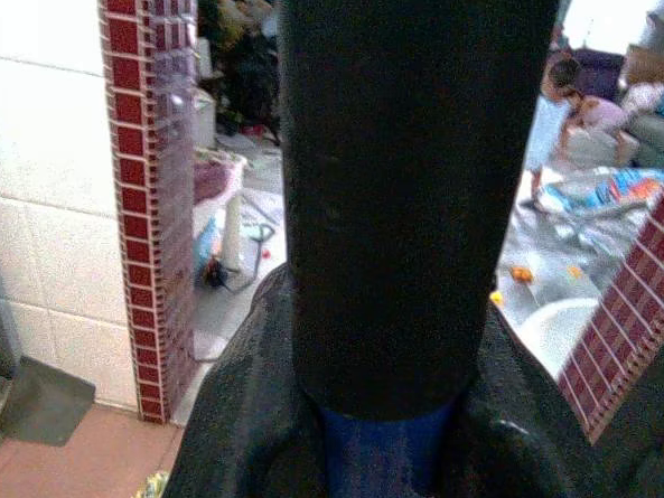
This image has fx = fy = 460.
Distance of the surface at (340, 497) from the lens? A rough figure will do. ~7 cm
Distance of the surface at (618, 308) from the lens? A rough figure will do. ~87 cm
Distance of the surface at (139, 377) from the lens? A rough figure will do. ~93 cm
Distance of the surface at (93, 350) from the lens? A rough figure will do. ~93 cm
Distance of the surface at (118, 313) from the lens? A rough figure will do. ~86 cm
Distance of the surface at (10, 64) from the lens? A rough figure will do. ~65 cm
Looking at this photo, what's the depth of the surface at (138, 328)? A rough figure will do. ~86 cm
